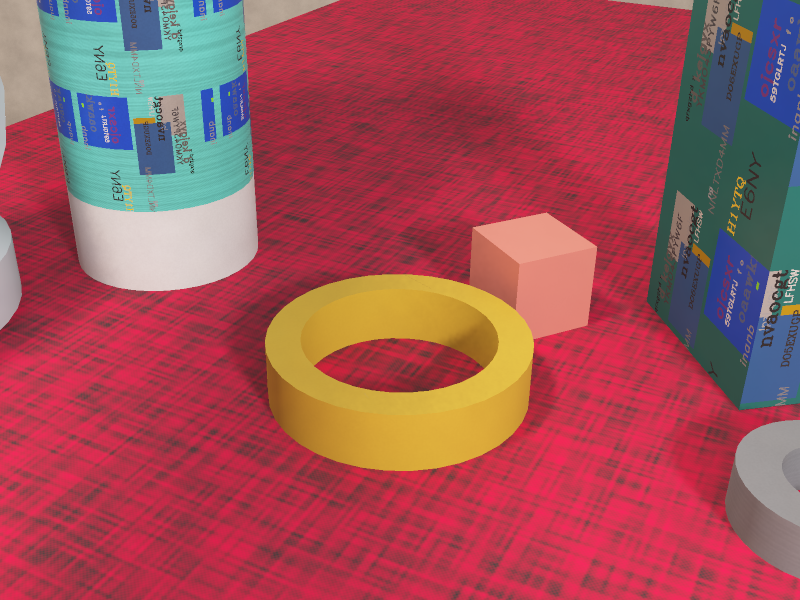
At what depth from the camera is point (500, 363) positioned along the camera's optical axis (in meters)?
0.362

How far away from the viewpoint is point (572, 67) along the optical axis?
2.594 ft

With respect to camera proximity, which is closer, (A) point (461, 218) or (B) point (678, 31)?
(A) point (461, 218)

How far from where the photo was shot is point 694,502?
0.333 metres

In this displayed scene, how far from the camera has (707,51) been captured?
1.244ft

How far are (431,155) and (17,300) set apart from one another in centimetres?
27.6

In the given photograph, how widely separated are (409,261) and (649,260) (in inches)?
4.72

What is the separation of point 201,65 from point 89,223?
92mm

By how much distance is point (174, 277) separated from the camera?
1.491 feet

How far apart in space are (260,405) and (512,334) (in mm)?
101

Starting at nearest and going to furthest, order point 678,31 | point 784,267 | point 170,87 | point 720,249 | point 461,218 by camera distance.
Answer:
point 784,267 < point 720,249 < point 170,87 < point 461,218 < point 678,31

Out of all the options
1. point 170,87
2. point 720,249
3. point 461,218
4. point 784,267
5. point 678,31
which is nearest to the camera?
point 784,267

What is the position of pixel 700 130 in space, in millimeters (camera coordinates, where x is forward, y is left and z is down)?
(390, -119, -67)

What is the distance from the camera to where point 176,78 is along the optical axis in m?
0.412

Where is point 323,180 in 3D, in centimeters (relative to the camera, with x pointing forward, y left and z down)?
(57.6, 4.5, -7.0)

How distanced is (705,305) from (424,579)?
173 millimetres

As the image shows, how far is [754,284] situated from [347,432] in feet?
0.517

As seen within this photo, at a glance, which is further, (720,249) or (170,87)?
(170,87)

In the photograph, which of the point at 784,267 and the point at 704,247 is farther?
the point at 704,247

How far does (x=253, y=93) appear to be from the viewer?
71.9 centimetres

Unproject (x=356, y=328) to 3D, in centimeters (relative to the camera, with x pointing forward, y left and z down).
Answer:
(41.5, 1.8, 1.2)

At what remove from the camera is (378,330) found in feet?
1.377

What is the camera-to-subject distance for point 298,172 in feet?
1.924
